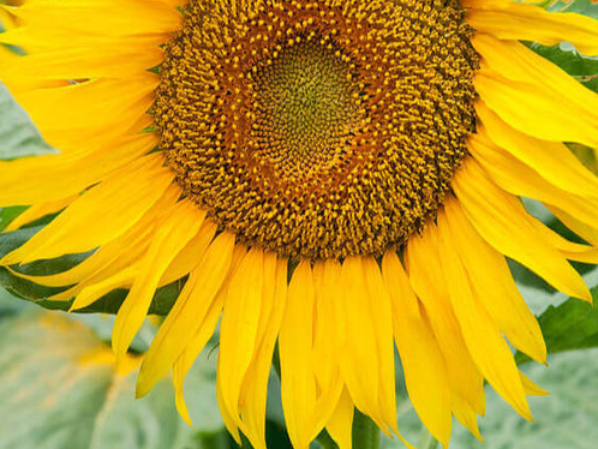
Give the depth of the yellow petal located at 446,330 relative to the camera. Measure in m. about 0.537 meters
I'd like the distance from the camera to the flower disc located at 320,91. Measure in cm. about 58.1 centimeters
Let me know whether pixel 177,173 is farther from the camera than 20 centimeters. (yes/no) yes
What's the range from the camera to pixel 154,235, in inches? about 21.9 inches
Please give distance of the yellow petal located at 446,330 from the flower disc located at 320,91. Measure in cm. about 10.9 centimeters
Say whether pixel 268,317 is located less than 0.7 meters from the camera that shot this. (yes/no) yes
